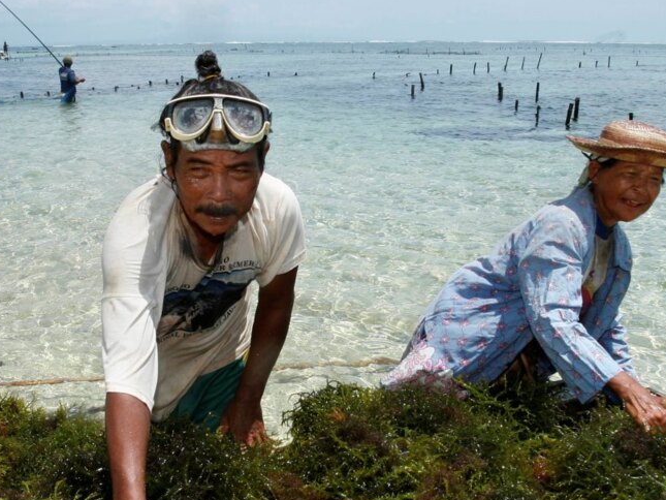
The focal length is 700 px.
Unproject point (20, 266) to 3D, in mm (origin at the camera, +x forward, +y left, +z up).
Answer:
(9163, 4163, -213)

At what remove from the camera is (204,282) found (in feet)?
9.44

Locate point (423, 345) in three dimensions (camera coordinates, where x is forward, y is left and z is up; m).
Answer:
(3.93, -0.50, -0.54)

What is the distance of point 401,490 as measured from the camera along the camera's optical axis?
9.06ft

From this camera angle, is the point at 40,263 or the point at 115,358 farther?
the point at 40,263

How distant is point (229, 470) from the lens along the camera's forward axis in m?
2.45

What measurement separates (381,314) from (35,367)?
3.60m

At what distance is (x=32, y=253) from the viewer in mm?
9754

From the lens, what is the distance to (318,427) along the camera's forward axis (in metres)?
3.15

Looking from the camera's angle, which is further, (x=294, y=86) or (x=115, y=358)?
(x=294, y=86)

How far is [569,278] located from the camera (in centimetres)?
345

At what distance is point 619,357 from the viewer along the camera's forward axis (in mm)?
3998

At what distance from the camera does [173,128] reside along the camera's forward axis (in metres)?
2.44

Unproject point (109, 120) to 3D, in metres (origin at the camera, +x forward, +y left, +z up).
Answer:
(27.49, 8.78, 5.07)

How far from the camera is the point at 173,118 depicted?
2466 millimetres

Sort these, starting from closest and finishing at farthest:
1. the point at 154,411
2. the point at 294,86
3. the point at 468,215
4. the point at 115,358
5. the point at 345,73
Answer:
1. the point at 115,358
2. the point at 154,411
3. the point at 468,215
4. the point at 294,86
5. the point at 345,73

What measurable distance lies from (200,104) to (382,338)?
5032 mm

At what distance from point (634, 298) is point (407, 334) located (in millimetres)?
3190

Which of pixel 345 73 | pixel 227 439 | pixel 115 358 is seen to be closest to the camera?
pixel 115 358

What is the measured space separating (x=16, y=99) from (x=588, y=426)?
130ft

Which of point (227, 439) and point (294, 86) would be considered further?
point (294, 86)

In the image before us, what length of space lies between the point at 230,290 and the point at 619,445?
5.66 feet

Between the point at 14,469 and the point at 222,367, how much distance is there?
3.39 feet
